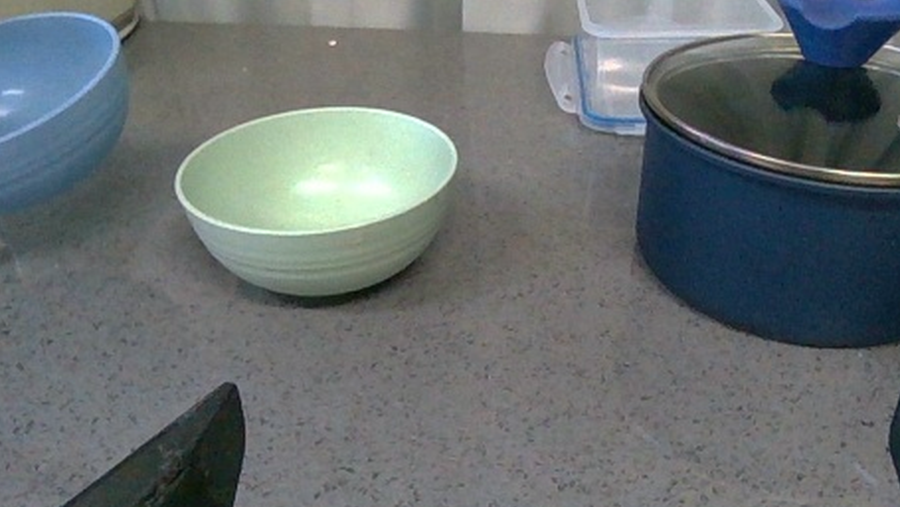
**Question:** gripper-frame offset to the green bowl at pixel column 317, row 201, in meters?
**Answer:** Go 0.101m to the left, 0.130m down and 0.300m forward.

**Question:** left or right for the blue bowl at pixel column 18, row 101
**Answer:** The answer is left.

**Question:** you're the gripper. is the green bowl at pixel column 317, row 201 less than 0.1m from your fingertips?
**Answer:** nope

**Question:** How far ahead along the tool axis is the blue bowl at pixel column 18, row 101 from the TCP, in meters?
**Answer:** The blue bowl at pixel column 18, row 101: 0.340m.

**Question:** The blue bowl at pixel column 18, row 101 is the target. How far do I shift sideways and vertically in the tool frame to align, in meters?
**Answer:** The alignment correction needed for the blue bowl at pixel column 18, row 101 in the tool frame is 0.273m to the left and 0.089m down.

